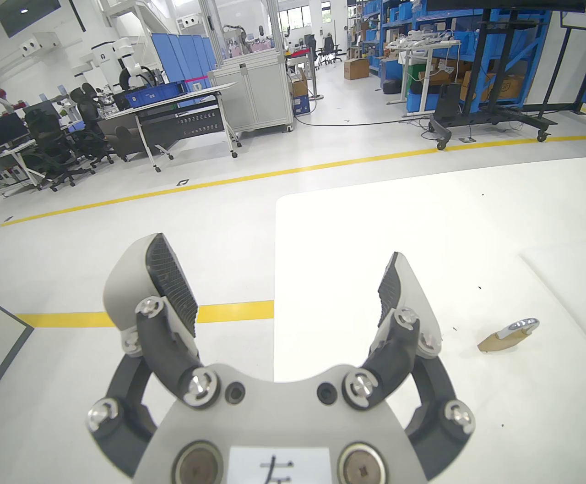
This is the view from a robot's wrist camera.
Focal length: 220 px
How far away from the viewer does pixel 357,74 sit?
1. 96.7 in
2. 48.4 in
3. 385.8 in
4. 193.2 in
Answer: 4.
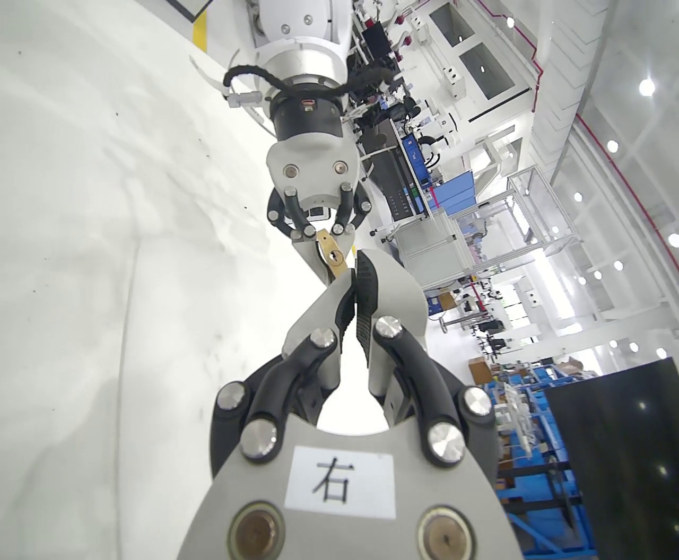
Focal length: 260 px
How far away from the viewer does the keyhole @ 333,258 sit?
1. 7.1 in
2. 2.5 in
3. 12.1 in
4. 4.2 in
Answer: 1.
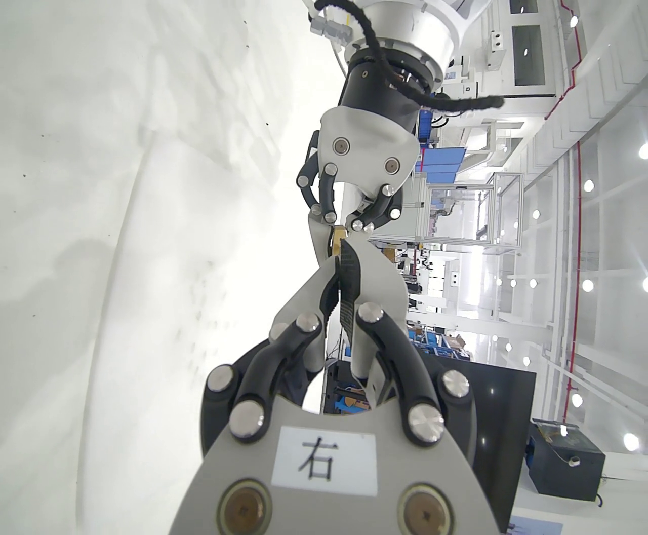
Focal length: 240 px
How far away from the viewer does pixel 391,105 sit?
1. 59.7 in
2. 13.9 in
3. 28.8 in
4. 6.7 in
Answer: 4.
